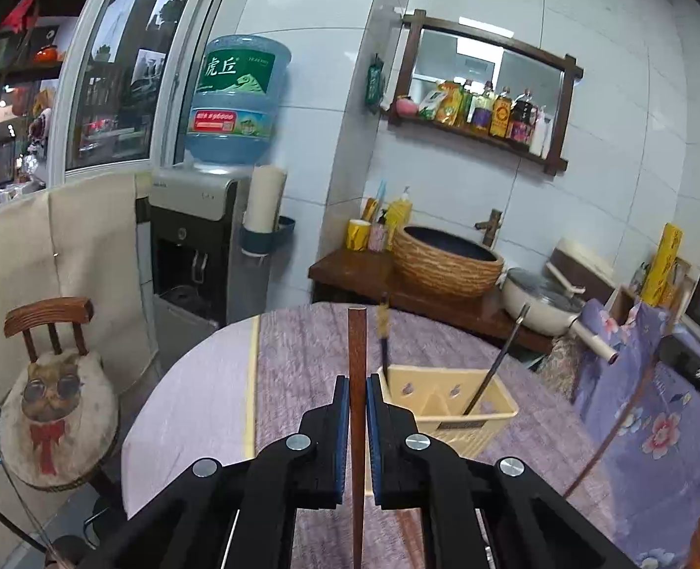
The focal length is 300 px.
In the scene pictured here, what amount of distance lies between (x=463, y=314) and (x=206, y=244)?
0.733 metres

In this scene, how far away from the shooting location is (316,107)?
807mm

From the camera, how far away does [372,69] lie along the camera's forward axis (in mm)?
816

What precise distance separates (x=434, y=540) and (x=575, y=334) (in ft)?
3.224

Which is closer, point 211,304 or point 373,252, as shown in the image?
point 211,304

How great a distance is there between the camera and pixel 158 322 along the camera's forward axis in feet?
2.946

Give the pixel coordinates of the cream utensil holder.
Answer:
[449,410]

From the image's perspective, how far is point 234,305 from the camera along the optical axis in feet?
2.854

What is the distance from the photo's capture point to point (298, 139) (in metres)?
0.857

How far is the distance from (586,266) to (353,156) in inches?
36.07

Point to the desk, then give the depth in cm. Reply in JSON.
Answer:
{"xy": [308, 351], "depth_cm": 53.5}

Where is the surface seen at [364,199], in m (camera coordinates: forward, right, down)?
(1.250, 0.059, -0.359)

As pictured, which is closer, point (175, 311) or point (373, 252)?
point (175, 311)

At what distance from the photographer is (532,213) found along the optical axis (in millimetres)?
1062

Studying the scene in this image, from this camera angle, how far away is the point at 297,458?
0.224 feet

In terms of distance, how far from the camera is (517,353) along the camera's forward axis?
0.838 meters

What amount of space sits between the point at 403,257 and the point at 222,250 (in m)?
0.522

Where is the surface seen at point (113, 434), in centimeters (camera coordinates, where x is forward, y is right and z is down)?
(37.2, -43.2, 25.9)

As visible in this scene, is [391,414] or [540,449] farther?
[540,449]
